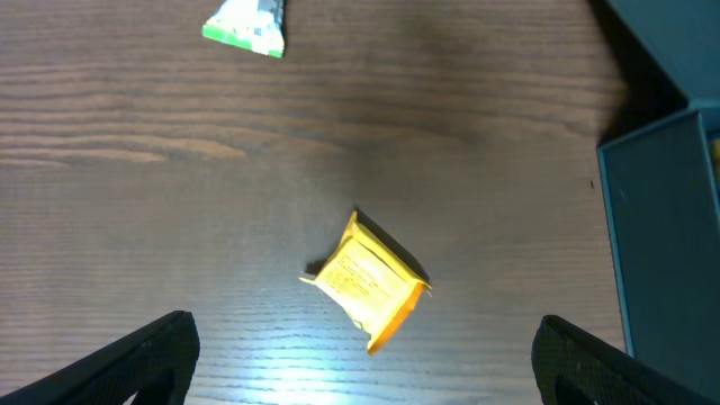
Would the hand remain short of the small yellow foil packet located at (x=366, y=279) following a 0.16 meters forward move along its axis? (Y/N)
N
